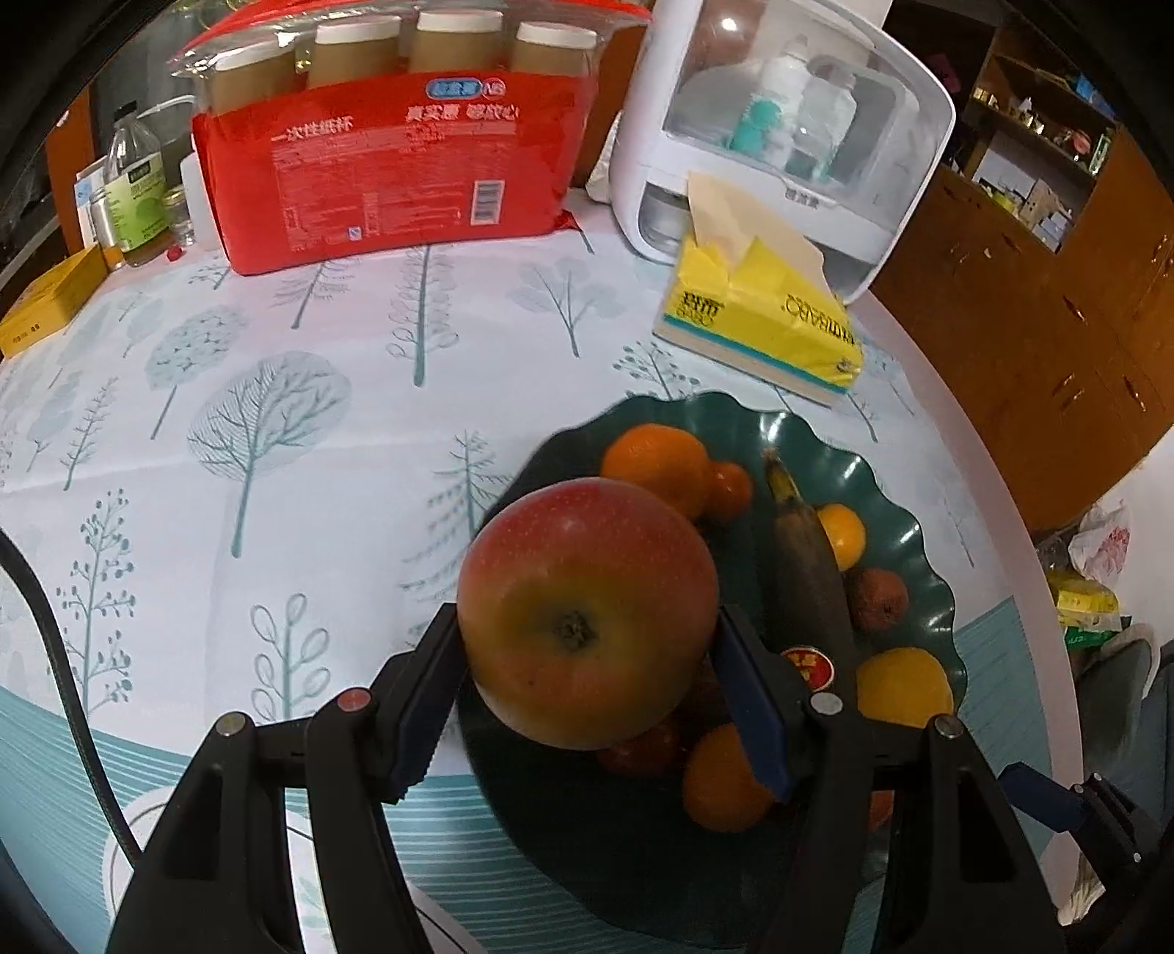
> If the photo is rotated 90 degrees clockwise, which ends up farther left: the yellow tissue pack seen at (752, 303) or the red apple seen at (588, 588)?
The red apple
> In a coordinate system for this image where y increases upward, would the red apple get a lower y value than the yellow tissue pack?
Yes
